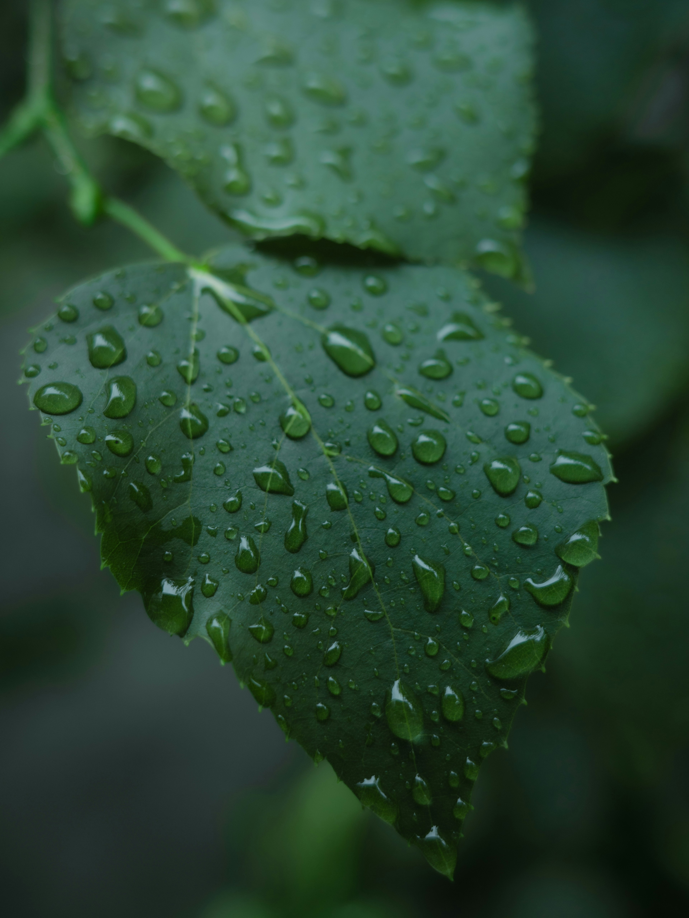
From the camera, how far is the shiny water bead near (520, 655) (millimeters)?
69 millimeters.
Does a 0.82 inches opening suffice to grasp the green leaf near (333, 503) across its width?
No.
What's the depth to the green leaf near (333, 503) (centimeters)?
7.3 centimeters.
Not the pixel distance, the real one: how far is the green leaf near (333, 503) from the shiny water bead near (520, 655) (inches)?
0.8 inches.
